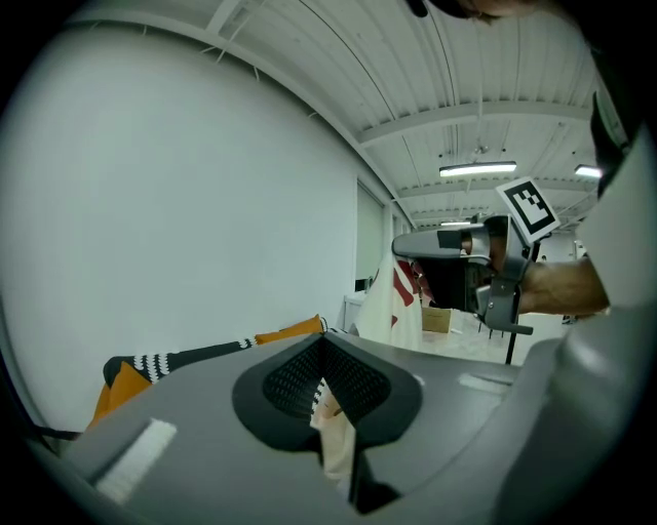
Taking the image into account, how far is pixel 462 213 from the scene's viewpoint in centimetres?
350.6

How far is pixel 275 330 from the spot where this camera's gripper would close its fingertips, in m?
1.076

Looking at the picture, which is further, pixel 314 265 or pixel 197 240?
pixel 314 265

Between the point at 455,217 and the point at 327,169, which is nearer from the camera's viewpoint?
the point at 327,169

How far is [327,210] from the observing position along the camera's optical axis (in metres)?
1.453

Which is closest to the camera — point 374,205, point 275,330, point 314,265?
point 275,330

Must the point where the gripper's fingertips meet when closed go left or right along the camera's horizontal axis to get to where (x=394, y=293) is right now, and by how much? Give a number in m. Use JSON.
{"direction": "right", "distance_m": 0.068}

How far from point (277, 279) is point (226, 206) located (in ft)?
1.861

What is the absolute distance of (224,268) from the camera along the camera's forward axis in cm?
76.9

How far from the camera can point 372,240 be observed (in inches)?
106.66

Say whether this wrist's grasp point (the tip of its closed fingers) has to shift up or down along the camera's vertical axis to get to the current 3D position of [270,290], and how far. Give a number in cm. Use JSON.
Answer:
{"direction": "down", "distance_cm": 14.0}

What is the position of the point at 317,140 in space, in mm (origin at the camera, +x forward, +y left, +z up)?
(1314, 98, 1210)

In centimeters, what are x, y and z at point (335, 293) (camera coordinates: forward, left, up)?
(155.8, -7.7, -32.5)

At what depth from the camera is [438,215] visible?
3874mm

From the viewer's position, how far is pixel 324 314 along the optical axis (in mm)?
1436

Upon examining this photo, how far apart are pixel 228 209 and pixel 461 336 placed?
3.584 meters

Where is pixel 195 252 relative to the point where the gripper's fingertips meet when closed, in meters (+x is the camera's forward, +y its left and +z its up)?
(0.538, 0.677, 0.101)

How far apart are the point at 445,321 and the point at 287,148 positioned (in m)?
3.359

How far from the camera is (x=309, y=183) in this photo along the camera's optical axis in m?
1.256

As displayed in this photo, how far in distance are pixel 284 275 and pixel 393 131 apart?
1.850 m

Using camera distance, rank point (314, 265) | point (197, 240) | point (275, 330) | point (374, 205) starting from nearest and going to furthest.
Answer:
point (197, 240), point (275, 330), point (314, 265), point (374, 205)

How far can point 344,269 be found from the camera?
1680 mm

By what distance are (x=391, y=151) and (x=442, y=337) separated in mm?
3092

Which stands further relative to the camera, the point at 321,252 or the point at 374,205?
the point at 374,205

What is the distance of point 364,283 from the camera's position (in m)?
2.465

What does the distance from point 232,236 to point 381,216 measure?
293.4cm

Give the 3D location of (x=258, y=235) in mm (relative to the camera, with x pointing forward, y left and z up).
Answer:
(927, 439, 170)
